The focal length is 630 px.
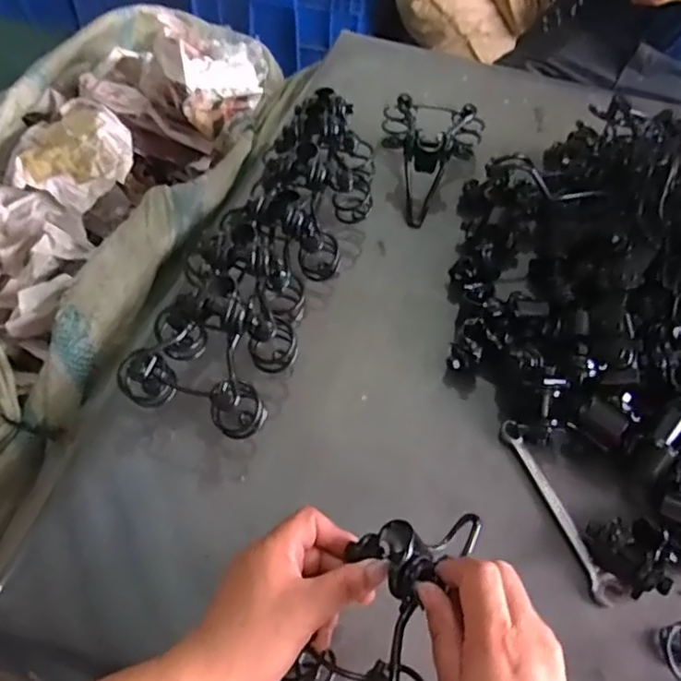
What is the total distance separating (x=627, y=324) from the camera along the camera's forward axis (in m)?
0.570

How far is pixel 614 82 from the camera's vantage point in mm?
1072

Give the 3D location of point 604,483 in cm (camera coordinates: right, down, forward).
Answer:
(23.1, 12.5, 54.9)

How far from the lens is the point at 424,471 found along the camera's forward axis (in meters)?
0.543

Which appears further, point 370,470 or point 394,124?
point 394,124

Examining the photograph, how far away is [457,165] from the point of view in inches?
32.07

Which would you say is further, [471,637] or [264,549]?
[264,549]

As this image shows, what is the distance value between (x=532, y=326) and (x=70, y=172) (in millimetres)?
555

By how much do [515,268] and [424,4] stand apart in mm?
1308

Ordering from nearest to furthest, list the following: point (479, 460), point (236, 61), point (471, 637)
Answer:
point (471, 637), point (479, 460), point (236, 61)

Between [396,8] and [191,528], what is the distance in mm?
1712

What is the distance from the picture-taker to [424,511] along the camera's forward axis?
0.519 meters

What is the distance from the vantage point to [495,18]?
175.8cm

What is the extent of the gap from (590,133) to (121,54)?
0.646m

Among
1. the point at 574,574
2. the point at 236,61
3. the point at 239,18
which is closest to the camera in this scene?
the point at 574,574

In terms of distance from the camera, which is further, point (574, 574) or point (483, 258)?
point (483, 258)

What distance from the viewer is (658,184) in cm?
60.7

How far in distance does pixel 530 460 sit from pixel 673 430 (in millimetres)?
124

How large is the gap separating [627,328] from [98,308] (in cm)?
51.5

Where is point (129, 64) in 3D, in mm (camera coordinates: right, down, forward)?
(-303, -398, 905)

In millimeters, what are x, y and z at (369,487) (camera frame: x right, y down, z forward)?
(24, 124, 529)

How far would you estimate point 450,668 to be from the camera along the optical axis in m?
0.352

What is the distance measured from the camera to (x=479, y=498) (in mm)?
537
